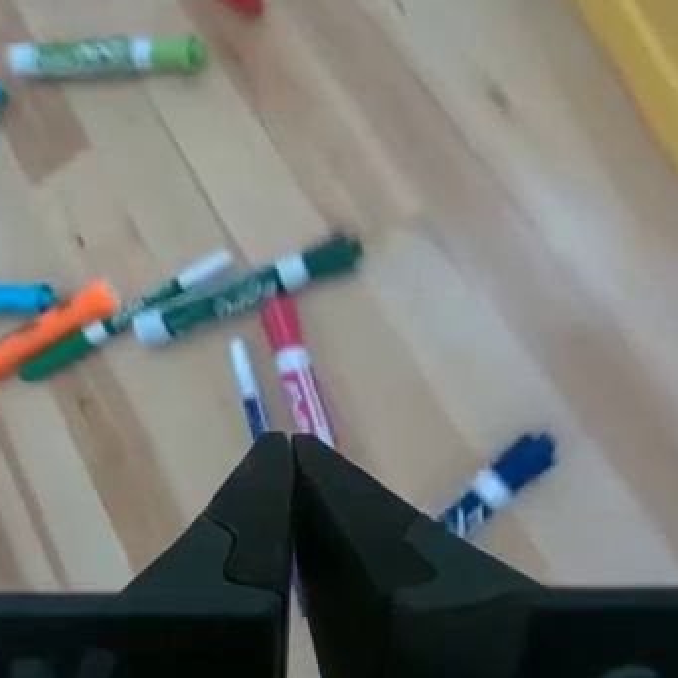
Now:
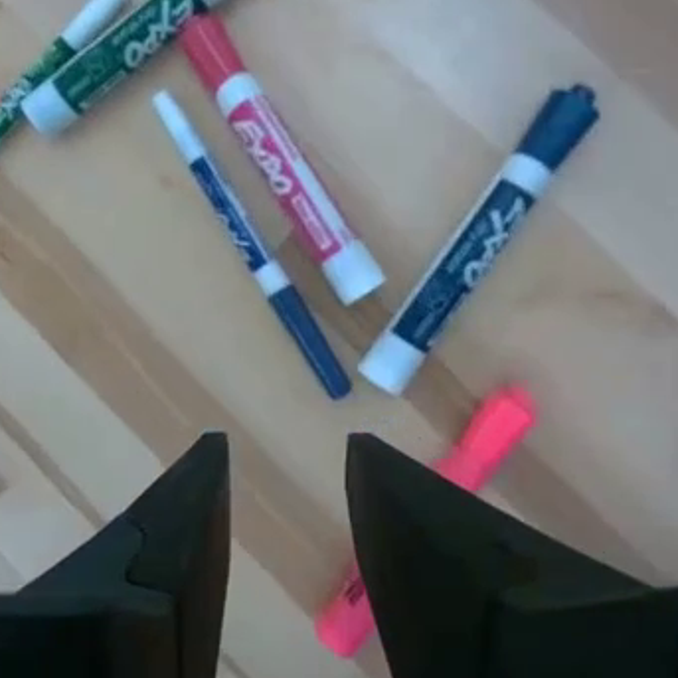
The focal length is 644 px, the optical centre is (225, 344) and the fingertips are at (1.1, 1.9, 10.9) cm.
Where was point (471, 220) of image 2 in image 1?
[441, 511]
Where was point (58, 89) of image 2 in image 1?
[162, 318]
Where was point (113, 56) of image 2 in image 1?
[210, 306]
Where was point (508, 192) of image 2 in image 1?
[475, 501]
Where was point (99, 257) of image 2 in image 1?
[157, 444]
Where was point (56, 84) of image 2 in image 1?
[162, 315]
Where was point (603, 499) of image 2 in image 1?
out of view
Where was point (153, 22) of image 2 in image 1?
[244, 292]
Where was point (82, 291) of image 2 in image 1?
[136, 465]
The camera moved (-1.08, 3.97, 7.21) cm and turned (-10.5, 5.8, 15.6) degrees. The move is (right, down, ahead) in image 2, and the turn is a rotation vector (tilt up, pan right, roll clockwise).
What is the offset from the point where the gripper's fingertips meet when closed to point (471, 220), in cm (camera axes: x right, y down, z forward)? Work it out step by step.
In image 1: (441, 511)
Lens distortion: small
Without the rotation = (441, 511) rotated by (10.5, -5.8, -15.6) degrees = (387, 336)
Shift in y = 336 − 220 = 116 px
Pixels from centre = 336 − 344 = -8 px
Depth = (focal length × move down − pixels from centre × move ahead) ÷ shift = (644 × 3.97 − (-8) × 7.21) ÷ 116 = (2556.68 − (-57.68)) ÷ 116 = 2614.36 ÷ 116 = 22.5 cm
Right of the camera = (x − centre x) × depth ÷ focal length = (471 − 225) × 22.5 ÷ 644 = 8.6 cm
Down from the camera = (y − centre y) × depth ÷ focal length = (220 − 344) × 22.5 ÷ 644 = -4.3 cm
From the fingertips = (right, down, depth) − fingertips = (8.6, -4.3, 22.5) − (1.1, 1.9, 10.9) = (7.5, -6.2, 11.6) cm
Would the fingertips close on that exact spot? no
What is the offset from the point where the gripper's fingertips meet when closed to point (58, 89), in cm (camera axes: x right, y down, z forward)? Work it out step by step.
In image 1: (162, 318)
Lens distortion: small
Without the rotation = (162, 318) rotated by (10.5, -5.8, -15.6) degrees = (72, 225)
Shift in y = 225 − 89 = 136 px
Pixels from centre = 225 − 344 = -119 px
Depth = (focal length × move down − pixels from centre × move ahead) ÷ shift = (644 × 3.97 − (-119) × 7.21) ÷ 136 = (2556.68 − (-857.99)) ÷ 136 = 3414.67 ÷ 136 = 25.1 cm
Right of the camera = (x − centre x) × depth ÷ focal length = (58 − 225) × 25.1 ÷ 644 = -6.5 cm
Down from the camera = (y − centre y) × depth ÷ focal length = (89 − 344) × 25.1 ÷ 644 = -9.9 cm
From the fingertips = (right, down, depth) − fingertips = (-6.5, -9.9, 25.1) − (1.1, 1.9, 10.9) = (-7.6, -11.8, 14.2) cm
Would the fingertips close on that exact spot? no
